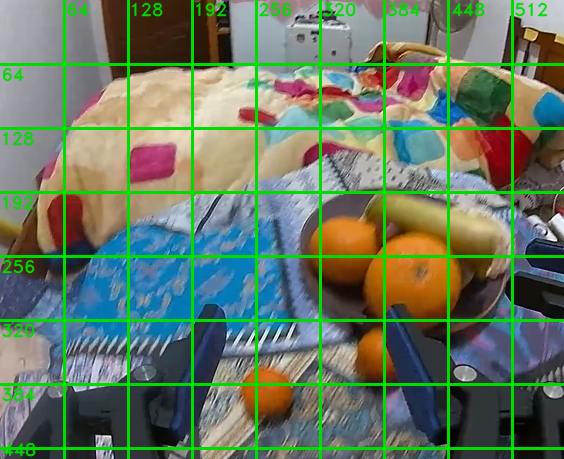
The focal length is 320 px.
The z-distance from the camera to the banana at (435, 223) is 212 mm.
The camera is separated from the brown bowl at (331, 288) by 246 mm.
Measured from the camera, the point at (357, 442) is 165 mm away.
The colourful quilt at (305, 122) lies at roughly 553 mm from the camera.
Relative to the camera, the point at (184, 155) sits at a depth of 523 mm.
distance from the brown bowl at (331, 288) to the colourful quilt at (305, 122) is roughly 389 mm
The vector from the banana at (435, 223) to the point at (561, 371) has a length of 176 mm.
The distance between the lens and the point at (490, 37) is 1295 mm.
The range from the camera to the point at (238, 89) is 775 mm.
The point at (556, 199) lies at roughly 608 mm from the camera.
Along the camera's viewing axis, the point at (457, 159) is 550 mm out.
